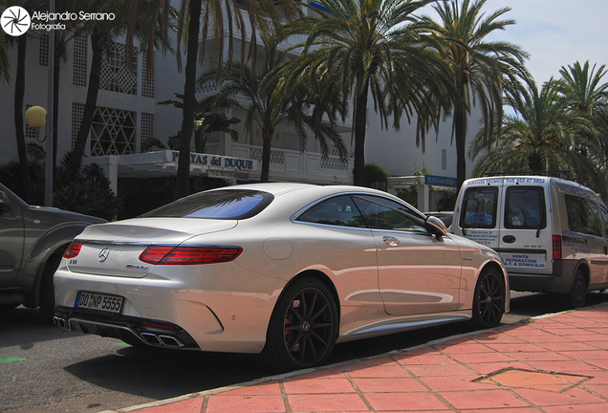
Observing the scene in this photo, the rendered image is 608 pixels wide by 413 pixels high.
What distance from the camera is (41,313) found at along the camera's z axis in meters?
7.59

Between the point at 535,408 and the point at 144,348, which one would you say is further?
the point at 144,348

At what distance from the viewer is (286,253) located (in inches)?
174

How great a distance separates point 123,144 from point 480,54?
14.6 meters

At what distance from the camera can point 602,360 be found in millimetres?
4988

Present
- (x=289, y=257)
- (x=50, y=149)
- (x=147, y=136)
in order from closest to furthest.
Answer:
1. (x=289, y=257)
2. (x=50, y=149)
3. (x=147, y=136)

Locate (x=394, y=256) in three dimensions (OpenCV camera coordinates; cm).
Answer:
(81, 45, 540)

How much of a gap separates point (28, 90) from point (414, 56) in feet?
46.6

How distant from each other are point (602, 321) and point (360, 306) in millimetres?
3825

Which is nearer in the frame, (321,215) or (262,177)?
(321,215)

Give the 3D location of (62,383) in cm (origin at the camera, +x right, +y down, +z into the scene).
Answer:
(-175, 128, 437)

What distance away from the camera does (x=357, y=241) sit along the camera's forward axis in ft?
16.6

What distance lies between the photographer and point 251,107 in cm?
2308

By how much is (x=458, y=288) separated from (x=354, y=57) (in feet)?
39.3

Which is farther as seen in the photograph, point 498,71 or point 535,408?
point 498,71

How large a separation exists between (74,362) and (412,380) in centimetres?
279

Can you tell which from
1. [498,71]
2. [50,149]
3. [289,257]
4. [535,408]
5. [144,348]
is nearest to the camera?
[535,408]

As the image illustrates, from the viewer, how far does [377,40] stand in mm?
17203

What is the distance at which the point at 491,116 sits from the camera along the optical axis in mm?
21203

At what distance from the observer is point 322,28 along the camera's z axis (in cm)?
1652

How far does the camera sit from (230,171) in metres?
22.6

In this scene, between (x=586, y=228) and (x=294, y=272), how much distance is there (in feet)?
22.0

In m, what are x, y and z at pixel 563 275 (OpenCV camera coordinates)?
(3.63, 0.97, 8.45)
